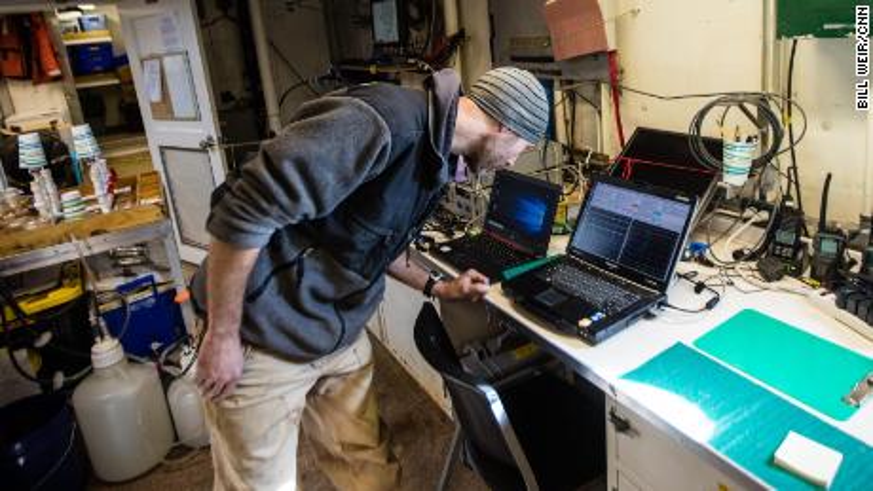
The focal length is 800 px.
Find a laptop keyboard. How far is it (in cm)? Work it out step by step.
Location: (589, 287)
Opposite edges: (543, 270), (634, 302)
Apparent size = √((634 − 543)² + (302 − 270)²) = 96 px
Physical size ≈ 22.6 cm
Depth = focal length × physical size ÷ apparent size = 800 × 22.6 ÷ 96 = 188.3 cm
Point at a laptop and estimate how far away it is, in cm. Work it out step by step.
Location: (610, 260)
Opposite edges: (545, 319), (682, 194)
Apparent size = √((682 − 545)² + (319 − 194)²) = 185 px
Physical size ≈ 43.5 cm
Depth = focal length × physical size ÷ apparent size = 800 × 43.5 ÷ 185 = 188.1 cm
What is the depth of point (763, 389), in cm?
149.7
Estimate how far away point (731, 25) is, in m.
2.065
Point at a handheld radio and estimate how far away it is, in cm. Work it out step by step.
Location: (828, 243)
Opposite edges: (826, 283), (828, 173)
Apparent size = √((828 − 826)² + (283 − 173)²) = 110 px
Physical size ≈ 24.8 cm
Depth = focal length × physical size ÷ apparent size = 800 × 24.8 ÷ 110 = 180.4 cm
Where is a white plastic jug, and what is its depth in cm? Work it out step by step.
Location: (122, 414)
Opposite edges: (107, 338), (133, 476)
Apparent size = √((133 − 107)² + (476 − 338)²) = 140 px
Physical size ≈ 40.7 cm
Depth = focal length × physical size ÷ apparent size = 800 × 40.7 ÷ 140 = 232.6 cm
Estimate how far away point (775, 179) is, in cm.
207.9
